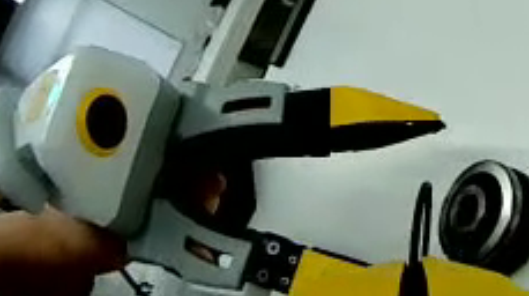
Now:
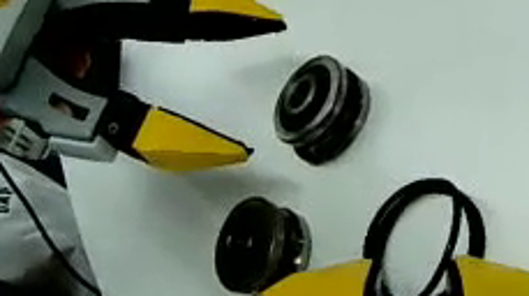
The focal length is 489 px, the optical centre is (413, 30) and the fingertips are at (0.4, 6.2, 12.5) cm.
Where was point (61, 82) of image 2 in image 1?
[194, 224]
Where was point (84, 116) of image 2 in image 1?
[227, 262]
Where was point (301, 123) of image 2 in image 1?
[475, 244]
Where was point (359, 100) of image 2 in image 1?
out of view
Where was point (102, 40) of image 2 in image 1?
[232, 166]
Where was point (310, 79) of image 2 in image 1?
[477, 192]
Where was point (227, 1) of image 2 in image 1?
[372, 108]
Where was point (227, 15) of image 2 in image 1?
[375, 123]
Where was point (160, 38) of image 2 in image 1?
[300, 153]
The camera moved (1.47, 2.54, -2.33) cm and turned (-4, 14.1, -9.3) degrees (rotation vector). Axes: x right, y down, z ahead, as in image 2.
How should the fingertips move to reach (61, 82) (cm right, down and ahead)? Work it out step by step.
Match in image 1: (194, 224)
Lens distortion: too large to triangulate
Depth by eye ≈ 18.4 cm
Right of the camera ≈ -16.4 cm
Down from the camera ≈ 2.4 cm
From the fingertips = (right, down, depth) - fingertips = (-16.4, 2.4, 18.4) - (0.4, 6.2, 12.5) = (-16.8, -3.8, 5.9) cm
Would closing now pinch that exact spot? no
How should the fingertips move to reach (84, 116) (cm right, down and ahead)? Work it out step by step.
Match in image 1: (227, 262)
Lens distortion: too large to triangulate
Depth by eye ≈ 18.2 cm
Right of the camera ≈ -14.8 cm
Down from the camera ≈ 3.9 cm
From the fingertips = (right, down, depth) - fingertips = (-14.8, 3.9, 18.2) - (0.4, 6.2, 12.5) = (-15.2, -2.3, 5.7) cm
Would closing now pinch that exact spot? no
